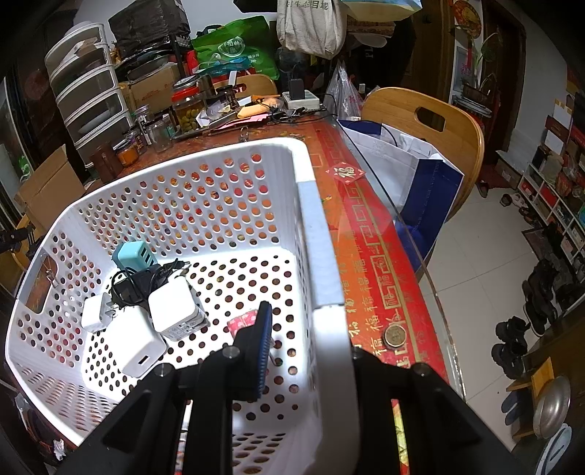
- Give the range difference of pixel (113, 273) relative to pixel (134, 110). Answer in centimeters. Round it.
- about -50cm
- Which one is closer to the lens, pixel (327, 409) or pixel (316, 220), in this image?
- pixel (327, 409)
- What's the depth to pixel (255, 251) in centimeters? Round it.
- about 24cm
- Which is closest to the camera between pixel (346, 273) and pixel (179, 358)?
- pixel (179, 358)
